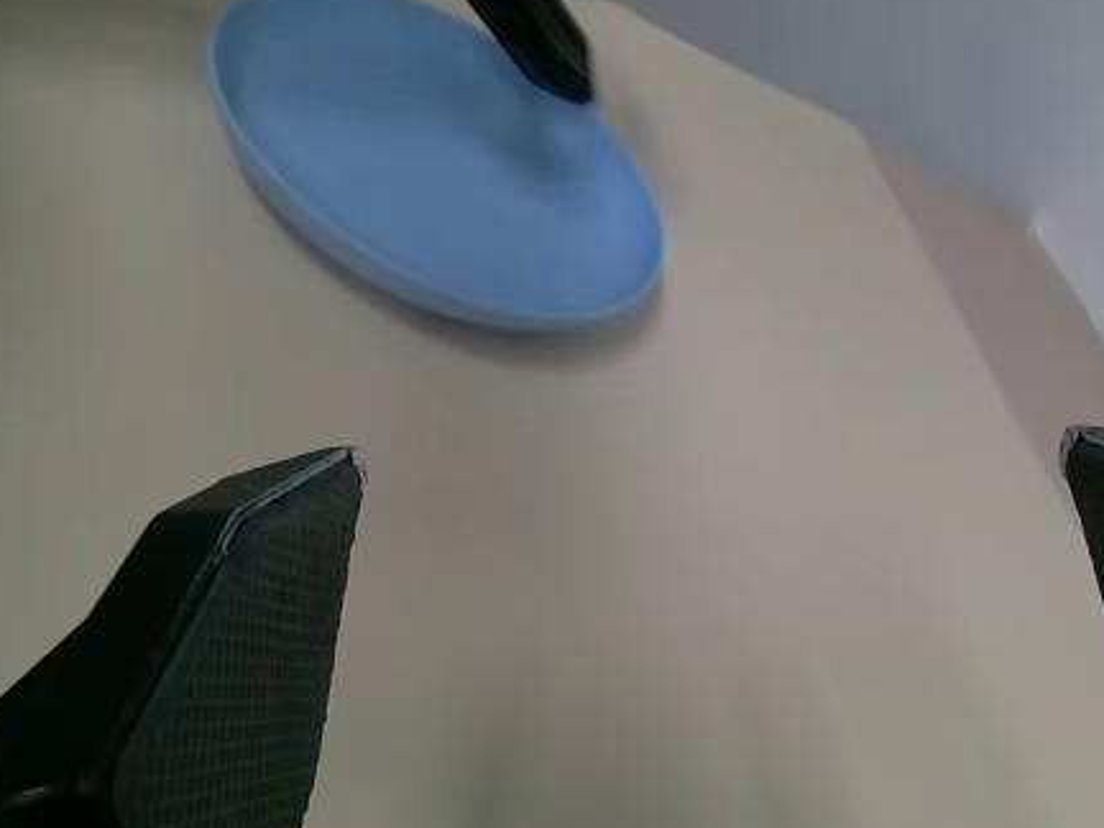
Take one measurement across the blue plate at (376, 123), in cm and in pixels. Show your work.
Actual size ≈ 18.9 cm
Endpoints: (222, 16), (635, 304)
Apparent size = √((635 - 222)² + (304 - 16)²) = 504 px
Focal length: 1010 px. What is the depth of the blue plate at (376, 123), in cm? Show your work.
Distance = focal length · actual size / apparent size = 1010 · 18.9 / 504 = 37.9 cm
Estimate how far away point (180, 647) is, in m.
0.064
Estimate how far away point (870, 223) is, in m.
0.654
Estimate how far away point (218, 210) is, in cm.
32.6
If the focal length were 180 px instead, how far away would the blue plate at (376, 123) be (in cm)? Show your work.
Distance = focal length · actual size / apparent size = 180 · 18.9 / 504 = 6.7 cm
